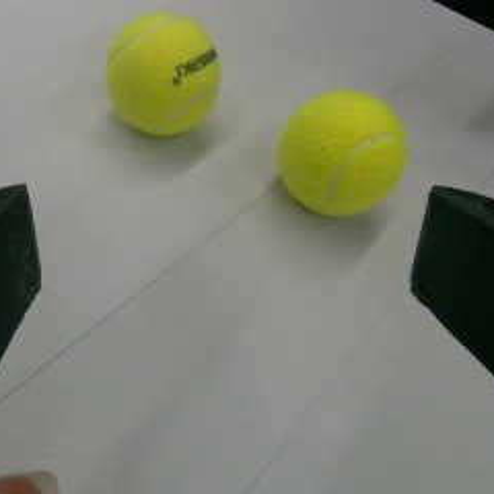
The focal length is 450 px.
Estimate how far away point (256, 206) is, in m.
0.253
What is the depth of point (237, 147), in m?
0.279
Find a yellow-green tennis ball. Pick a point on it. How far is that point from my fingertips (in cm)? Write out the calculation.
Where the fingertips would meet: at (217, 227), depth ≈ 10.8 cm
Yellow-green tennis ball: at (344, 134), depth ≈ 21.3 cm
Forward = object depth - fingertip depth = 21.3 - 10.8 = 10.5 cm
Right of the fingertips ≈ 6.6 cm
Down from the fingertips ≈ -4.9 cm
Straight-line distance = √(forward² + right² + down²) = √(10.5² + 6.6² + (-4.9)²) = 13.3 cm
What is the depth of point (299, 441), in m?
0.182
